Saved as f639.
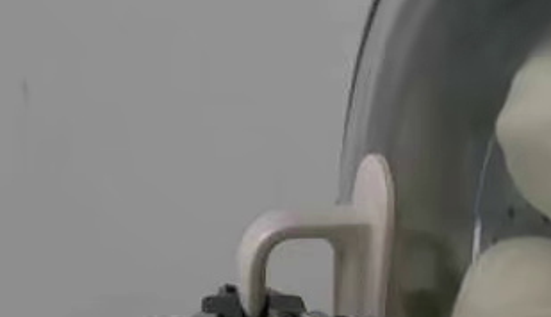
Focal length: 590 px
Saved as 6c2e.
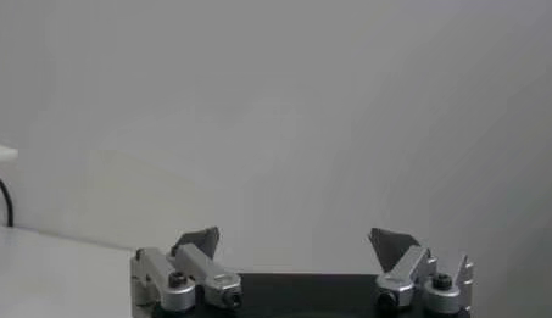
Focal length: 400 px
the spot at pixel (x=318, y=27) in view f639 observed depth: 528 millimetres
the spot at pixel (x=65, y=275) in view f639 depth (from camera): 494 millimetres
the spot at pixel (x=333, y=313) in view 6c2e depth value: 143 millimetres
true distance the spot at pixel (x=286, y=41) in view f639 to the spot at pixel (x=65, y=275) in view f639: 282 millimetres
